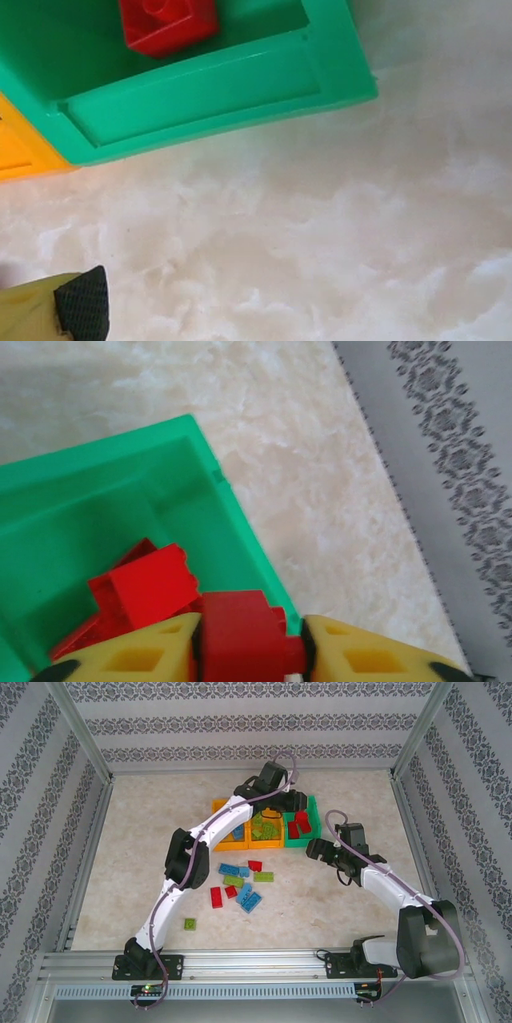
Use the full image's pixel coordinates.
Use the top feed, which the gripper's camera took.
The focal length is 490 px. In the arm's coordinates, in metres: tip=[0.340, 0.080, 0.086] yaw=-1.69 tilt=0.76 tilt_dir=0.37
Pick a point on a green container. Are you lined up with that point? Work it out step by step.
Green container: at (208, 98)
Going straight down, the gripper lands at: (411, 262)
Error right in the picture ~ -0.056 m
Error up in the picture ~ 0.053 m
Picture right, in the arm's axes = (cos(yaw), sin(yaw)) = (cos(-1.69), sin(-1.69)) = (-0.119, -0.993)
Picture up, in the arm's axes = (-sin(yaw), cos(yaw)) = (0.993, -0.119)
Move = error right * picture right + error up * picture up = -0.056 * (-0.119, -0.993) + 0.053 * (0.993, -0.119) = (0.059, 0.049) m
Goal = tip + move = (0.340, 0.080) + (0.059, 0.049) = (0.399, 0.129) m
Distance to move = sqrt(0.059**2 + 0.049**2) = 0.077 m
Lined up (within 0.02 m)? 0.077 >= 0.02, so no
